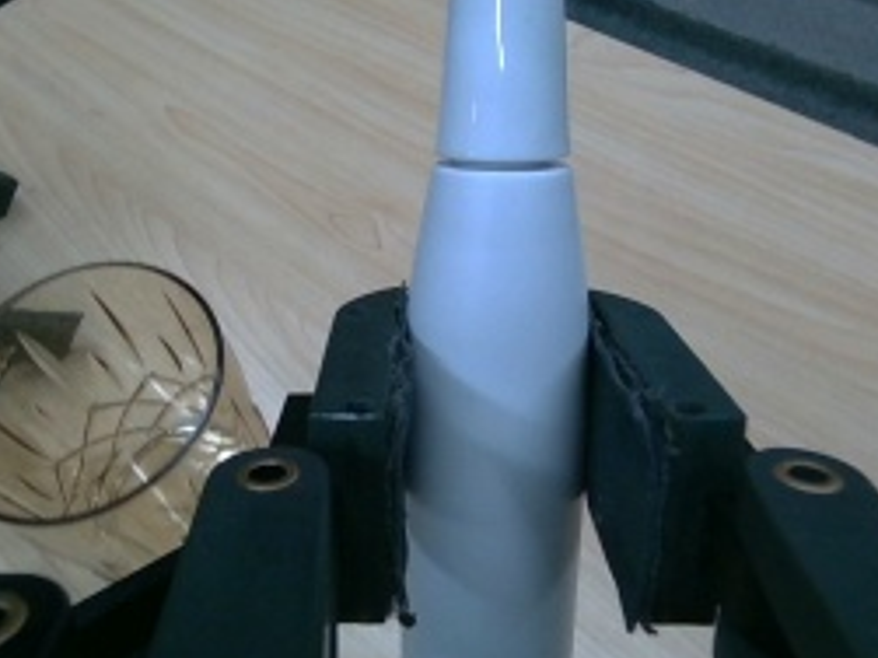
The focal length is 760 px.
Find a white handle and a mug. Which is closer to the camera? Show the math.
White handle: at (498, 376), depth ≈ 8.8 cm
Mug: at (82, 393), depth ≈ 24.3 cm
Depths: 8.8 < 24.3
Closer to the camera: white handle
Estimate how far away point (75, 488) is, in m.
0.249
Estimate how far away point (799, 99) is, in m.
1.233
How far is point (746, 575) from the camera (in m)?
0.070
